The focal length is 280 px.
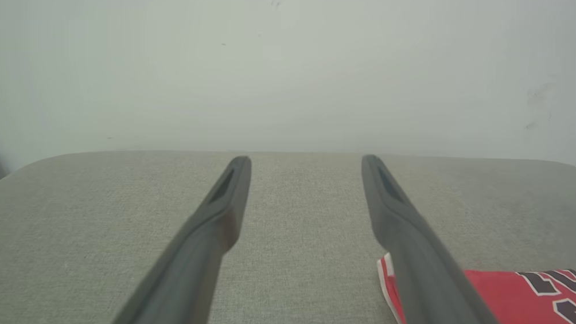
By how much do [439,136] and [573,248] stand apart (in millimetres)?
462

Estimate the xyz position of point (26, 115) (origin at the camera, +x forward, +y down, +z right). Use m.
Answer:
(0.665, -0.105, -0.591)

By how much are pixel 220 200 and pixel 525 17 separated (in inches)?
33.61

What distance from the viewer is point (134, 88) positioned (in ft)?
2.097

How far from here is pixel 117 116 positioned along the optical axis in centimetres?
67.0

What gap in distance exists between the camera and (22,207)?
1.164ft

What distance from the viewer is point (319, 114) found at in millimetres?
680

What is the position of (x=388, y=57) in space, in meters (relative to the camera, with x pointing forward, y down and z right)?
(0.623, -0.244, 0.235)

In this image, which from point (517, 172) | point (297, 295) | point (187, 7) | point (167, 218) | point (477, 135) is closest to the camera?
point (297, 295)

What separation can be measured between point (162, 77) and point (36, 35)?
9.89 inches

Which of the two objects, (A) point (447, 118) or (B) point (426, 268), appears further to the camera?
(A) point (447, 118)

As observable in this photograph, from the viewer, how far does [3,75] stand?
0.618m

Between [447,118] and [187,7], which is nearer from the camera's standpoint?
[187,7]

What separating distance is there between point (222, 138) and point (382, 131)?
0.404m

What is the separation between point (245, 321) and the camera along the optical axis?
0.234m

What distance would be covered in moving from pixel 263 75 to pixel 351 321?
52.6cm

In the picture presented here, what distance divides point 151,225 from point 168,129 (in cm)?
41.5

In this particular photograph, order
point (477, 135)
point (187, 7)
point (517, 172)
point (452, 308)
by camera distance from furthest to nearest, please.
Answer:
1. point (477, 135)
2. point (187, 7)
3. point (517, 172)
4. point (452, 308)

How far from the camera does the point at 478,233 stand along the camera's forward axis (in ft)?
1.056

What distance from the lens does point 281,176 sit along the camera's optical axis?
1.403 ft

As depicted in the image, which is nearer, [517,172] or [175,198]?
[175,198]

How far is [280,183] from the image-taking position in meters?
0.408

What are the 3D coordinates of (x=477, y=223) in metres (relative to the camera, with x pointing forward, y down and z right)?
(0.339, 0.080, 0.241)
